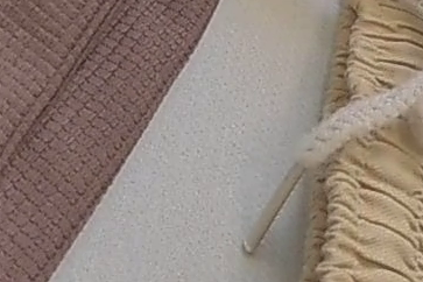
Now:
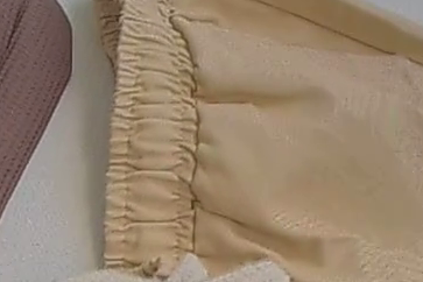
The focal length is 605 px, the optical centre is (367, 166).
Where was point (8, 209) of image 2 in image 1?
out of view
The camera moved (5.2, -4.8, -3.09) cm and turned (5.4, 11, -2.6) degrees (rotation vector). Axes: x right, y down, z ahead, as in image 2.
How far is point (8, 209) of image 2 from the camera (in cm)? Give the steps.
In image 1: out of view, so can't triangulate
Depth ≈ 16.9 cm
